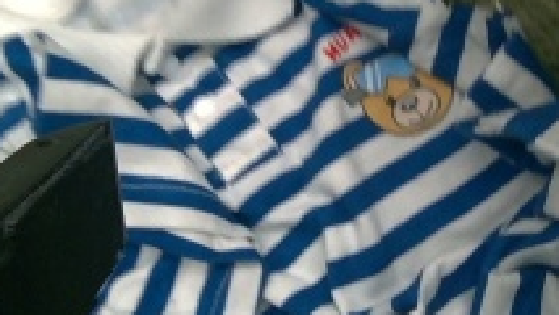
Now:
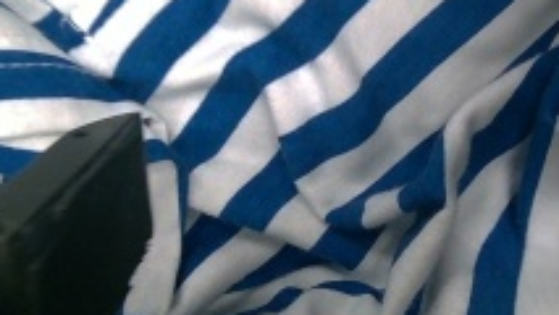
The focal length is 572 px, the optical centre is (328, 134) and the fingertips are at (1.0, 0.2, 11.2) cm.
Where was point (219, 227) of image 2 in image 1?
[280, 314]
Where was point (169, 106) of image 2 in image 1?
[265, 234]
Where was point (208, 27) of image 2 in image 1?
[298, 191]
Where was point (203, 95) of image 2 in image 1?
[286, 231]
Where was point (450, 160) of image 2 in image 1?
[423, 286]
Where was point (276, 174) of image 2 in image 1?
[321, 285]
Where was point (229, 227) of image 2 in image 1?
out of view
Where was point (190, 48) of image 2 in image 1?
[285, 202]
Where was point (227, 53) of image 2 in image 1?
[305, 208]
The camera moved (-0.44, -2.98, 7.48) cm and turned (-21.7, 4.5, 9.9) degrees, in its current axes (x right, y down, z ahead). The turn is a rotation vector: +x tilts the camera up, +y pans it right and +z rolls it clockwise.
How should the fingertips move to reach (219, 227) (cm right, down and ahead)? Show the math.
Same point in image 1: (280, 314)
Lens distortion: small
Without the rotation = (280, 314) rotated by (21.7, -4.5, -9.9) degrees = (250, 102)
Shift in y = 102 − 227 = -125 px
Pixels from centre = 102 − 134 = -32 px
Depth = (focal length × move down − pixels from centre × move ahead) ÷ shift = (572 × (-2.98) − (-32) × 7.48) ÷ (-125) = (-1704.56 − (-239.36)) ÷ (-125) = -1465.2 ÷ (-125) = 11.7 cm
Right of the camera = (x − centre x) × depth ÷ focal length = (219 − 328) × 11.7 ÷ 572 = -2.2 cm
Down from the camera = (y − centre y) × depth ÷ focal length = (227 − 134) × 11.7 ÷ 572 = 1.9 cm
From the fingertips = (right, down, depth) − fingertips = (-2.2, 1.9, 11.7) − (1.0, 0.2, 11.2) = (-3.2, 1.7, 0.5) cm
Between the fingers? maybe
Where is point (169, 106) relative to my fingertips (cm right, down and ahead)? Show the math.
Same point in image 1: (265, 234)
Lens distortion: small
Without the rotation = (265, 234) rotated by (21.7, -4.5, -9.9) degrees = (218, 29)
Shift in y = 29 − 106 = -77 px
Pixels from centre = 29 − 134 = -105 px
Depth = (focal length × move down − pixels from centre × move ahead) ÷ shift = (572 × (-2.98) − (-105) × 7.48) ÷ (-77) = (-1704.56 − (-785.4)) ÷ (-77) = -919.16 ÷ (-77) = 11.9 cm
Right of the camera = (x − centre x) × depth ÷ focal length = (169 − 328) × 11.9 ÷ 572 = -3.3 cm
Down from the camera = (y − centre y) × depth ÷ focal length = (106 − 134) × 11.9 ÷ 572 = -0.6 cm
From the fingertips = (right, down, depth) − fingertips = (-3.3, -0.6, 11.9) − (1.0, 0.2, 11.2) = (-4.3, -0.8, 0.7) cm
Between the fingers? maybe
